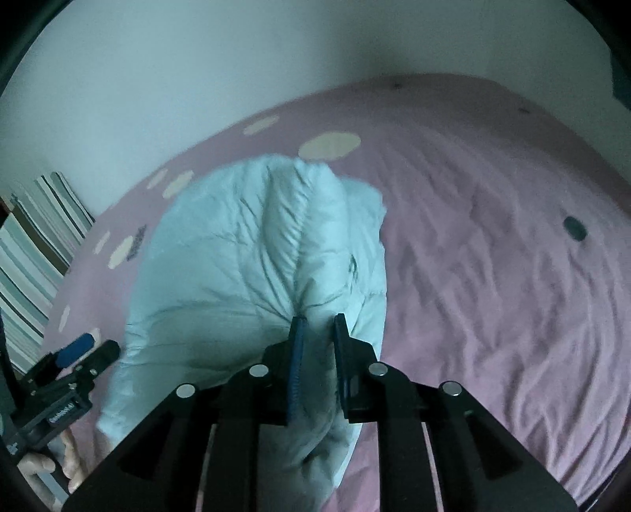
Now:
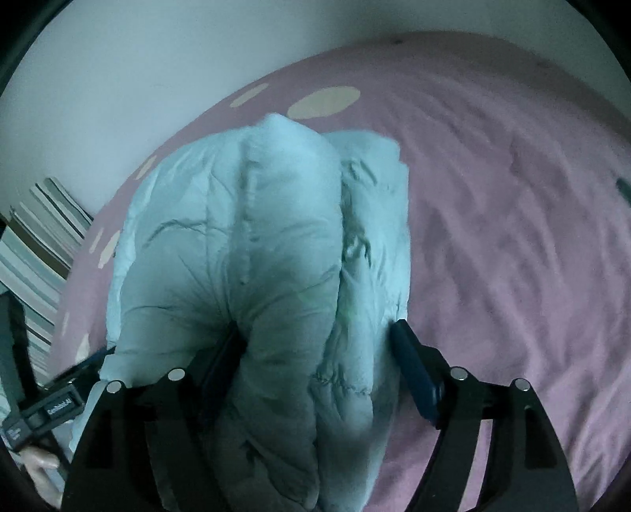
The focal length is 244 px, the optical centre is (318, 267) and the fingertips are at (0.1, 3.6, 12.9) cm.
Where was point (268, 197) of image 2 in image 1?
[314, 226]
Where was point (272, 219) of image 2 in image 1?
[316, 243]
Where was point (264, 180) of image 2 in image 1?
[311, 212]
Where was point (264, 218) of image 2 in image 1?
[310, 241]
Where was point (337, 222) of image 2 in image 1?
[348, 249]
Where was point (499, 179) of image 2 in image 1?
[458, 222]
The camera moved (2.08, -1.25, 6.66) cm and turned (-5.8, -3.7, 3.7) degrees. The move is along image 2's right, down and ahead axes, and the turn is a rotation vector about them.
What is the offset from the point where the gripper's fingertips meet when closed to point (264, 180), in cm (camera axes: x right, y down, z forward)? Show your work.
Same point in image 1: (311, 212)
Lens distortion: too large to triangulate
Depth ~ 12.1 cm
Right of the camera ~ -2.9 cm
Down from the camera ~ -4.7 cm
From the fingertips = (right, down, depth) - fingertips = (-2.9, -4.7, 12.1) - (0.1, 3.6, 12.9) = (-3.0, -8.3, -0.8) cm
If I closed now, would that point be between the fingertips? no
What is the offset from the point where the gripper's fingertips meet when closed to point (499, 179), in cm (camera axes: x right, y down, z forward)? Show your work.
Same point in image 1: (458, 222)
Lens distortion: too large to triangulate
Depth ~ 12.8 cm
Right of the camera ~ 12.8 cm
Down from the camera ~ -6.3 cm
From the fingertips = (right, down, depth) - fingertips = (12.8, -6.3, 12.8) - (0.1, 3.6, 12.9) = (12.7, -9.9, -0.1) cm
If I closed now, would that point be between the fingertips? no
